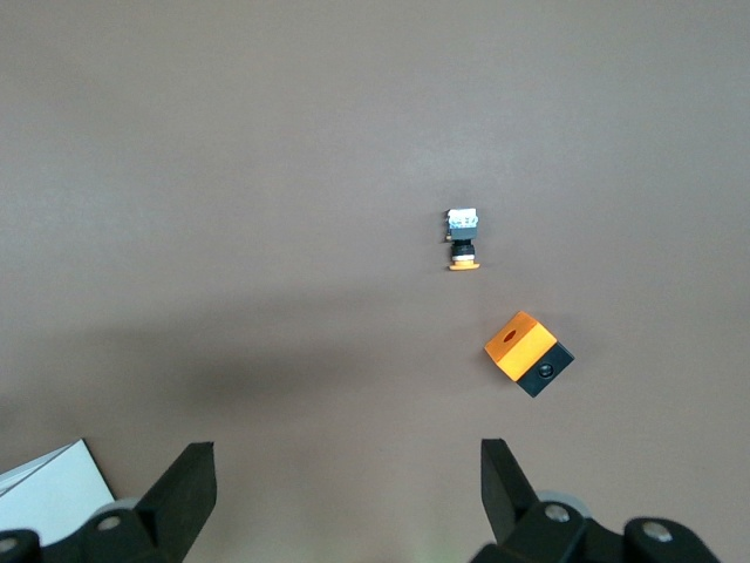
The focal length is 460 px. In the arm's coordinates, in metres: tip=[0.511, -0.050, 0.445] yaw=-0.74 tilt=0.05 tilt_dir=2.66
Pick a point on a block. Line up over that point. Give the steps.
Block: pixel (524, 348)
Where the gripper would land: (381, 284)
Error right in the picture ~ 0.173 m
Error up in the picture ~ -0.071 m
Picture right, in the arm's axes = (cos(yaw), sin(yaw)) = (cos(-0.74), sin(-0.74)) = (0.738, -0.674)
Picture up, in the arm's axes = (-sin(yaw), cos(yaw)) = (0.674, 0.738)
Move = error right * picture right + error up * picture up = 0.173 * (0.738, -0.674) + (-0.071) * (0.674, 0.738) = (0.080, -0.169) m
New position = tip + move = (0.511, -0.050) + (0.080, -0.169) = (0.591, -0.219) m
Distance to move = sqrt(0.080**2 + (-0.169)**2) = 0.187 m
Already lined up (within 0.02 m)? 0.187 >= 0.02, so no
